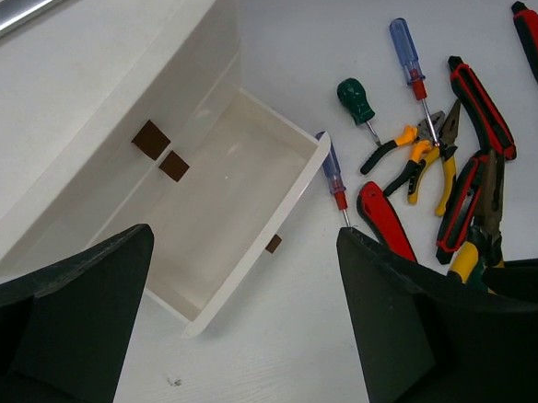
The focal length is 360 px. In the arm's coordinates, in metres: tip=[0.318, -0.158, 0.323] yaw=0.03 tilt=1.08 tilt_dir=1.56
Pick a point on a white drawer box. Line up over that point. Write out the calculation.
White drawer box: pixel (78, 105)
Spot straight below the gripper: (237, 255)
Gap right in the picture ≈ -0.102 m
Gap up in the picture ≈ 0.085 m
Picture right, in the arm's axes = (cos(yaw), sin(yaw)) = (cos(0.03), sin(0.03)) = (1.000, 0.030)
Picture up, in the arm's axes = (-sin(yaw), cos(yaw)) = (-0.030, 1.000)
Move = gap right × picture right + gap up × picture up = -0.102 × (1.000, 0.030) + 0.085 × (-0.030, 1.000) = (-0.105, 0.082) m
Goal = tip + move = (0.318, -0.158) + (-0.105, 0.082) = (0.213, -0.076) m
Distance to move = √((-0.105)² + 0.082²) = 0.133 m
Lined up before moving (within 0.02 m)? 0.133 ≥ 0.02, so no
